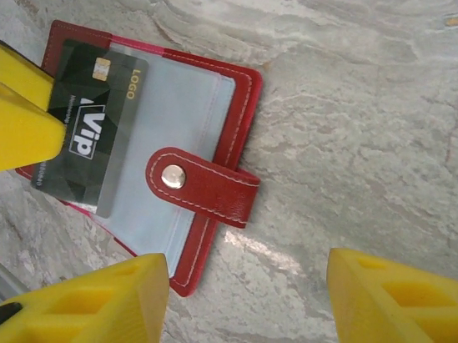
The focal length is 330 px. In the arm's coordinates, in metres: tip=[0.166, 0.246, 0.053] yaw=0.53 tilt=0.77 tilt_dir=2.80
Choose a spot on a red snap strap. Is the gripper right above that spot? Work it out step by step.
Red snap strap: at (201, 184)
Where the gripper would land: (300, 243)
Error right in the picture: about -0.032 m
Error up in the picture: about 0.024 m
Picture right, in the arm's axes = (cos(yaw), sin(yaw)) = (cos(0.53), sin(0.53)) = (0.863, 0.506)
Picture up, in the arm's axes = (-sin(yaw), cos(yaw)) = (-0.506, 0.863)
Move = error right * picture right + error up * picture up = -0.032 * (0.863, 0.506) + 0.024 * (-0.506, 0.863) = (-0.040, 0.005) m
New position = tip + move = (0.166, 0.246) + (-0.040, 0.005) = (0.126, 0.251) m
Distance to move = sqrt((-0.040)^2 + 0.005^2) = 0.040 m
Lined up (within 0.02 m)? 0.040 >= 0.02, so no
